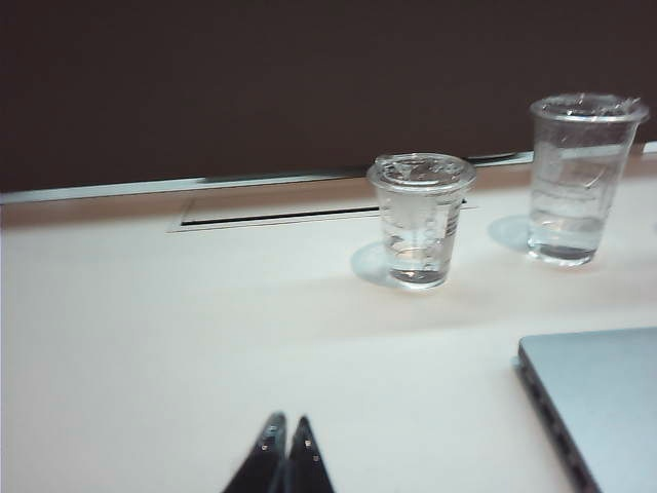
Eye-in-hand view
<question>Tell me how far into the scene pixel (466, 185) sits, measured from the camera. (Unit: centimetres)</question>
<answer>40.1 centimetres</answer>
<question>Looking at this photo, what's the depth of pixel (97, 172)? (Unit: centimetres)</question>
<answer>73.3 centimetres</answer>
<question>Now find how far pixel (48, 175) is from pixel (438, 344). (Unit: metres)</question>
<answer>0.668 metres</answer>
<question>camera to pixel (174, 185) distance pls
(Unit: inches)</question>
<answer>29.4 inches</answer>
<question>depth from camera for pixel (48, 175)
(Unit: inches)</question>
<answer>28.8 inches</answer>
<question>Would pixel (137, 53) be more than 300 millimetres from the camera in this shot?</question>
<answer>yes</answer>
